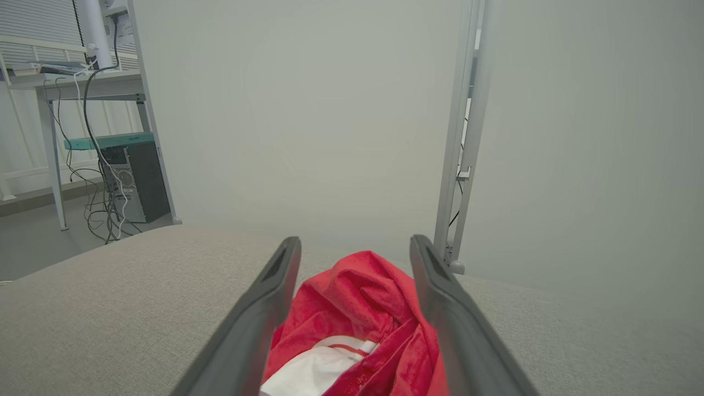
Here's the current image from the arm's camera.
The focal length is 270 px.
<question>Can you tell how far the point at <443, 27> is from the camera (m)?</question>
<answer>Maybe 0.577m.</answer>
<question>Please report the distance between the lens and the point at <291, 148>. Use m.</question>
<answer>The depth is 0.769m.</answer>
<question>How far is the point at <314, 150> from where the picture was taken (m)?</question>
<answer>The depth is 0.748m.</answer>
